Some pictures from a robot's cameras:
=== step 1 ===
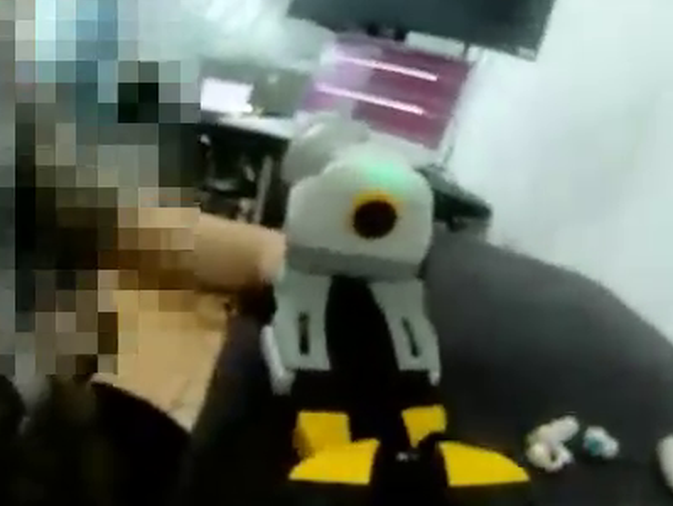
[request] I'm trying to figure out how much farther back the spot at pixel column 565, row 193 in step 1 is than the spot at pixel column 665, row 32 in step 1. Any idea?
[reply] approximately 39.3 cm
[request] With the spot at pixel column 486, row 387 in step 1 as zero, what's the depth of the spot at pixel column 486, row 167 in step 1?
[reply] approximately 119.3 cm
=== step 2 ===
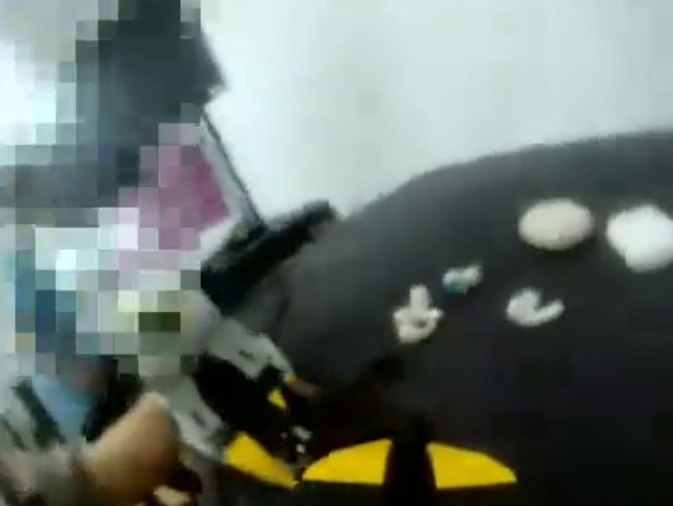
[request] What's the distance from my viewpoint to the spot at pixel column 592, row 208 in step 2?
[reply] approximately 25.4 cm
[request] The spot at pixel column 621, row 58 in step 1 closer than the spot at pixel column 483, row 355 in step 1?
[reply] no
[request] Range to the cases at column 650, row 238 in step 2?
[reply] approximately 14.9 cm
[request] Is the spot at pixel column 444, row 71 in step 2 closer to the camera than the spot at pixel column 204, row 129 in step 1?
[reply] yes
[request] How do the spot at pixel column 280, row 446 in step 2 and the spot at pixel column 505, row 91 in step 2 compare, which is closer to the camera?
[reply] the spot at pixel column 280, row 446 in step 2
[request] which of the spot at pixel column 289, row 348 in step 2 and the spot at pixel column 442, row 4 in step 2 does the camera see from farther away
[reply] the spot at pixel column 442, row 4 in step 2
